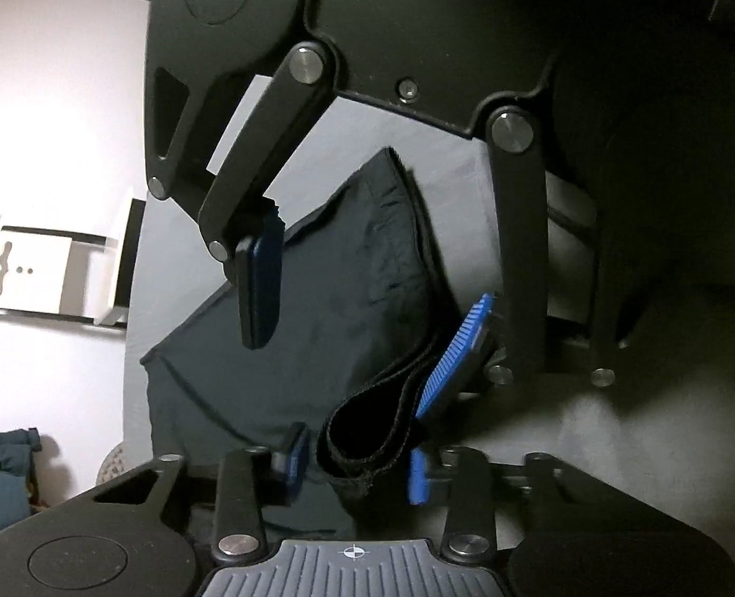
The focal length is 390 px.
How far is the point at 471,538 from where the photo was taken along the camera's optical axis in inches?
2.30

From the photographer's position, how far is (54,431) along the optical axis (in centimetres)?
109.4

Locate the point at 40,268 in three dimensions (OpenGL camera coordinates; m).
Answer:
(-1.247, 0.149, -1.116)

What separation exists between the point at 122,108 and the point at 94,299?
102.8cm

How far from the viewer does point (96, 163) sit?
142.3cm

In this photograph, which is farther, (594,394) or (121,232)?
(121,232)

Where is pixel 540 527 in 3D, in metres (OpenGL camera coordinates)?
(0.033, -0.041, -0.058)

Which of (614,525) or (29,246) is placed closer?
(614,525)

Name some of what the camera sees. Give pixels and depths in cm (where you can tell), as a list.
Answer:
- dark garment (312,336)
- grey bed sheet (617,445): 8.0 cm

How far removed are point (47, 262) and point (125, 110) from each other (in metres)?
0.927

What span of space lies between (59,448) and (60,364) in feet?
1.094

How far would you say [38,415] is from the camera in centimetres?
105.5

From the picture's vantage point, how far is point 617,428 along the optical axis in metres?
0.081

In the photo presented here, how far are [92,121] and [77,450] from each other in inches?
59.32

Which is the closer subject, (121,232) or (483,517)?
(483,517)

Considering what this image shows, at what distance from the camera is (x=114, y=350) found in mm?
1378

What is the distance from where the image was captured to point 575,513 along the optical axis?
6.1 centimetres

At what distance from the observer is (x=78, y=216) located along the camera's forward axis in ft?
4.373
